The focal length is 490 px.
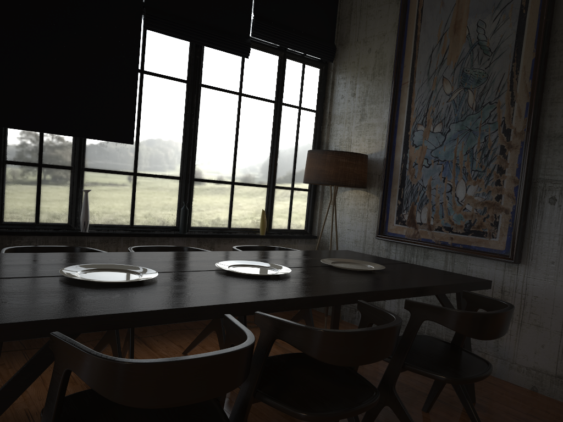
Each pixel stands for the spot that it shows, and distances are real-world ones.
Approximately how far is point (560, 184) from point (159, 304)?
361cm

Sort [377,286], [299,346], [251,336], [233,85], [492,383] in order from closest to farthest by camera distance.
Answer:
1. [251,336]
2. [299,346]
3. [377,286]
4. [492,383]
5. [233,85]

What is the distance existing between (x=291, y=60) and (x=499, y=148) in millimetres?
2778

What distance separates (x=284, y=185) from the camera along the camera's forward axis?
245 inches

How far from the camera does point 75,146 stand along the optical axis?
461cm

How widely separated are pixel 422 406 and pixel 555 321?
1.45 meters

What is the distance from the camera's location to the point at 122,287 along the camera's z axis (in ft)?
8.23

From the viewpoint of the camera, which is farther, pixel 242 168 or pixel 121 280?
pixel 242 168

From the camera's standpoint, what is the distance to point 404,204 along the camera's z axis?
539 centimetres

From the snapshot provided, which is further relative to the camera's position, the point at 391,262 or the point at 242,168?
the point at 242,168

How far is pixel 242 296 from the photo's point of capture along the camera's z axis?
2.55 metres

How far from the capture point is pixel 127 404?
5.17 ft

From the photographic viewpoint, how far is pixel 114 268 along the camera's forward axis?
9.61 feet

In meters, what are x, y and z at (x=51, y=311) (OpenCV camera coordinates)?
(-0.93, 0.35, 1.98)

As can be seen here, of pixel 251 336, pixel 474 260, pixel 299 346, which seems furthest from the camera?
pixel 474 260

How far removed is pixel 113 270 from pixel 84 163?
216 cm

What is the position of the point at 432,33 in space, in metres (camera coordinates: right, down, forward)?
(1.60, -2.04, 5.15)

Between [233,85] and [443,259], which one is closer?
[443,259]

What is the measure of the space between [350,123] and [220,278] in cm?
377

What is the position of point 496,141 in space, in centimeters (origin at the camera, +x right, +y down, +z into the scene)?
(202, -80, 458)

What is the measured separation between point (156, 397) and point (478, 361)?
2.35 m

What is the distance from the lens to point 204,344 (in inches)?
188

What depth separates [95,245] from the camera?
475 cm
